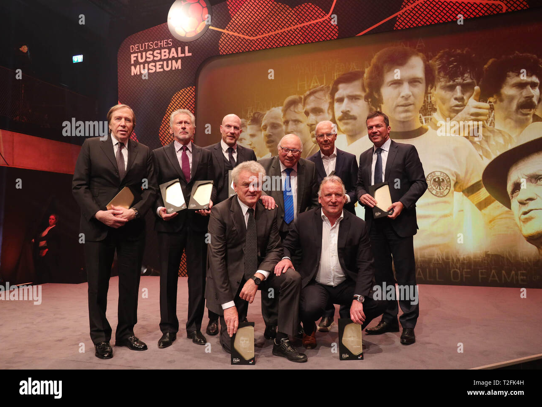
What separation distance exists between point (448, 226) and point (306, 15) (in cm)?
354

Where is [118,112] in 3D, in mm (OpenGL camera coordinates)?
(-1124, 672, -2896)

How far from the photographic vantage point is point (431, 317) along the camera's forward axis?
12.2 feet

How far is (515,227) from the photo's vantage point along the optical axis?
499 centimetres

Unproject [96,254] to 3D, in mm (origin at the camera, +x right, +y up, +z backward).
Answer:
(-1249, -362, -2820)

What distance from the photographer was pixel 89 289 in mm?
2830

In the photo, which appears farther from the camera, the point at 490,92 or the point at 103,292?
the point at 490,92

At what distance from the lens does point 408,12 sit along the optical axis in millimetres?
5251

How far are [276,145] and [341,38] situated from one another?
5.79ft

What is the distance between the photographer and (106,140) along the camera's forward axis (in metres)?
2.93

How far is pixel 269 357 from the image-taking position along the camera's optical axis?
270 centimetres

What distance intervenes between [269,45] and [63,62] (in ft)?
10.3

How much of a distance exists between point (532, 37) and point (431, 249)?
9.62ft

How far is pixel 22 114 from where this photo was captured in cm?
535

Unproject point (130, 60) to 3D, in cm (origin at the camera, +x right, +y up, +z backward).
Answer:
(-229, 232, -640)

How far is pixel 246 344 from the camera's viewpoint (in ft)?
8.27

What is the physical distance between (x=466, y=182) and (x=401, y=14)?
7.90ft

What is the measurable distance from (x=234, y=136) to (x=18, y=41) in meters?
4.01

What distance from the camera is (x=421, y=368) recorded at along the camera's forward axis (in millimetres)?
2489

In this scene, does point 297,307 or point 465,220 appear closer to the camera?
point 297,307

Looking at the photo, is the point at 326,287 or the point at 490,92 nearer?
the point at 326,287
